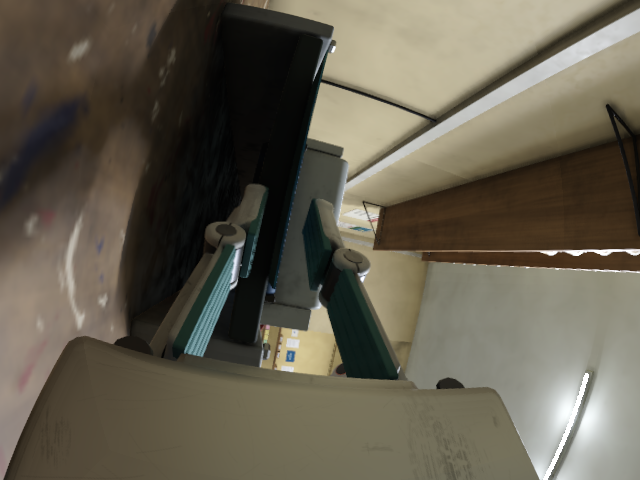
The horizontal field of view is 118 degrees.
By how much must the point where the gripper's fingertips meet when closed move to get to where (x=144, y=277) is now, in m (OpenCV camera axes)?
(-0.109, 0.036, 0.031)

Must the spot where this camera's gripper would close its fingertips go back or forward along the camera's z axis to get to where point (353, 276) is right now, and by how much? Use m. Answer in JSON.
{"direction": "back", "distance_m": 0.049}

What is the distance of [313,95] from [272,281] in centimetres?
11.7

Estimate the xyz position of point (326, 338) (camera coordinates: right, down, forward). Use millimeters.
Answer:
(159, 2408, 7350)

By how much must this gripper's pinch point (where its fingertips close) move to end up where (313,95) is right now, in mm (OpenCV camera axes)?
(15, -82, 10)

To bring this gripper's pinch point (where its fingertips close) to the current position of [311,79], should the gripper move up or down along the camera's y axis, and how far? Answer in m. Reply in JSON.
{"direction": "up", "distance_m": 0.112}

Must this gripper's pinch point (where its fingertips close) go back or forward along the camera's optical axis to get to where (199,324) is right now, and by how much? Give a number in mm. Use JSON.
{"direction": "back", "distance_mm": 91}

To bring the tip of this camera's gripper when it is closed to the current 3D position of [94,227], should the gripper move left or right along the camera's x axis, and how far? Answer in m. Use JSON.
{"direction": "left", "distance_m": 0.083}

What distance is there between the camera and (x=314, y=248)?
0.493 ft

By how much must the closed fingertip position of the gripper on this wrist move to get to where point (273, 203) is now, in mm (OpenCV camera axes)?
(-12, -15, 33)

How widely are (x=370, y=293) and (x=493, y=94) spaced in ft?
10.32

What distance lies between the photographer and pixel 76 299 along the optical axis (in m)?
0.11

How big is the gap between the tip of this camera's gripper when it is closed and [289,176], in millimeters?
52

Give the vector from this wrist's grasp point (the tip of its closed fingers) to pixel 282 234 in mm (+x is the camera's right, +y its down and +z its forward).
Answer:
(-1, 6, -1)

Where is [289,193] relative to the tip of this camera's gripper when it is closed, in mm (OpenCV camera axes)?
(1, -19, 11)

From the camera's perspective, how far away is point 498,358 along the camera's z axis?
7.253ft

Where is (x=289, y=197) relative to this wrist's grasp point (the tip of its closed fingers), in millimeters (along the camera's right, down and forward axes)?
(2, -15, 6)

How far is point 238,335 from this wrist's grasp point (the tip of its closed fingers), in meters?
0.09

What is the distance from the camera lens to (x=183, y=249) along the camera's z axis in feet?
1.06

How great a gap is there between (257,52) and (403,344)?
149.27 inches
